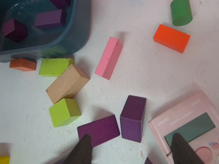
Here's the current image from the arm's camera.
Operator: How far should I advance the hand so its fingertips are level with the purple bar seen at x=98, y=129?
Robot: It's 75 mm.
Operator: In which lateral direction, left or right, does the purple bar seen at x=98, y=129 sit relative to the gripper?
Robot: The purple bar seen at x=98, y=129? left.
